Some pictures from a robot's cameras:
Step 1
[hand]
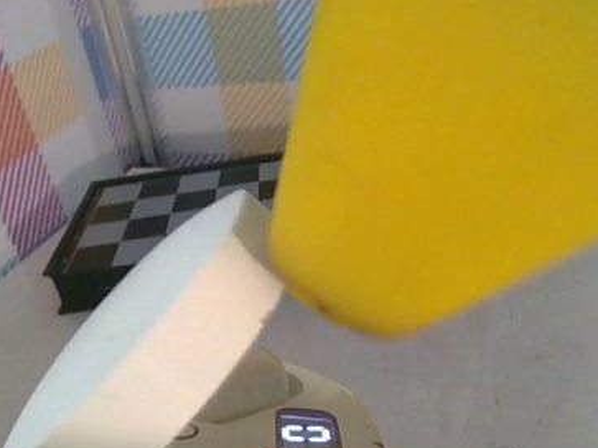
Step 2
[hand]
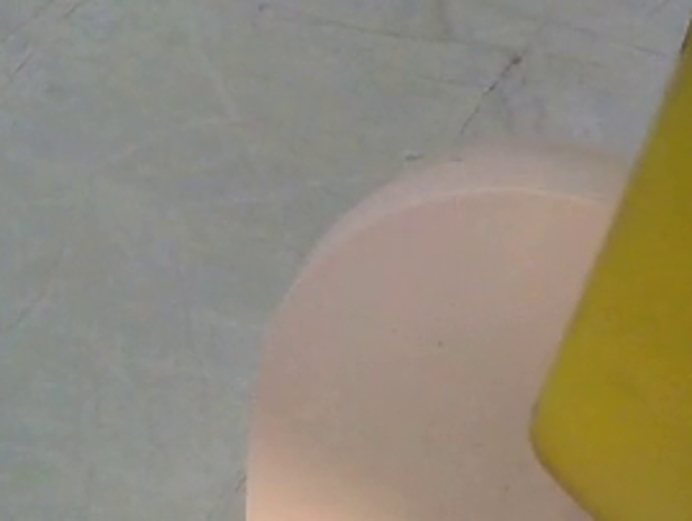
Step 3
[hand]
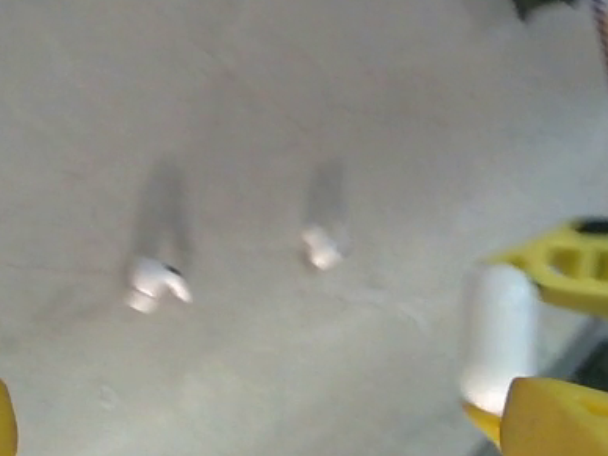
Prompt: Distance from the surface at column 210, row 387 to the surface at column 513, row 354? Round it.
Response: 0.15 m

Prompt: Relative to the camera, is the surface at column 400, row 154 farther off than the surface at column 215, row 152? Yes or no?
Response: yes

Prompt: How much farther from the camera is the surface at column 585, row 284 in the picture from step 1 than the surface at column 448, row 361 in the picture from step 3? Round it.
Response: 0.07 m

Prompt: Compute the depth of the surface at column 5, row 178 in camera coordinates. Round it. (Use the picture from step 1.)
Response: 0.65 m

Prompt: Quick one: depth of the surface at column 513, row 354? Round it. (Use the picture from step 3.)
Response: 0.19 m

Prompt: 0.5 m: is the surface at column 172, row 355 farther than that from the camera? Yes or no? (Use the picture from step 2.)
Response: no

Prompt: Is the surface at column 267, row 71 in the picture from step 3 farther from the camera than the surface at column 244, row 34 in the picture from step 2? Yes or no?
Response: yes

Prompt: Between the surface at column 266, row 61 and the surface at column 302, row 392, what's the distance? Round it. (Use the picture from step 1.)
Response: 0.71 m

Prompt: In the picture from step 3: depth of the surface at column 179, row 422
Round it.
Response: 0.28 m

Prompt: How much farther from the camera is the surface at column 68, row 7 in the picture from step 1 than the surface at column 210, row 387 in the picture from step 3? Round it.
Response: 0.45 m

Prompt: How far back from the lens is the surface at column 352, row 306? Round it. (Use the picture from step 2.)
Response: 0.07 m

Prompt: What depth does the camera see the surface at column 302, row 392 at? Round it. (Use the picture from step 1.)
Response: 0.09 m

